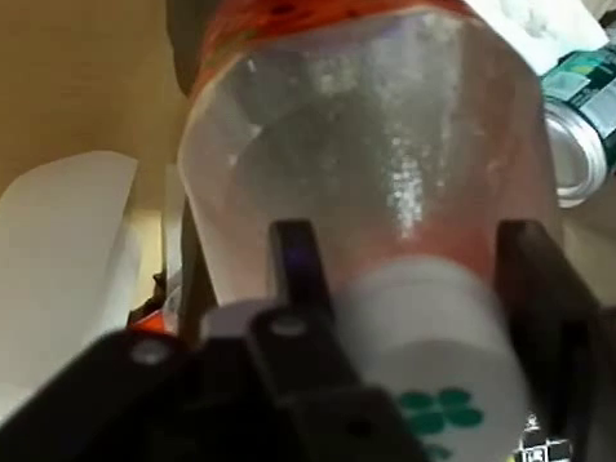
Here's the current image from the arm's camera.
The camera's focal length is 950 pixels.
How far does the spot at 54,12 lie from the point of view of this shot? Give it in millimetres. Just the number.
642
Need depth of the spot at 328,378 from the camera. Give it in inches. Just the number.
4.5
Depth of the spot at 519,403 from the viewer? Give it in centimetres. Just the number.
15.4
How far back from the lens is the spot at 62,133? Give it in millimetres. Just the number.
685
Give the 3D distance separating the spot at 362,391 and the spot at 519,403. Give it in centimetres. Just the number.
5.6
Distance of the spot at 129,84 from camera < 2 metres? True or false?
true
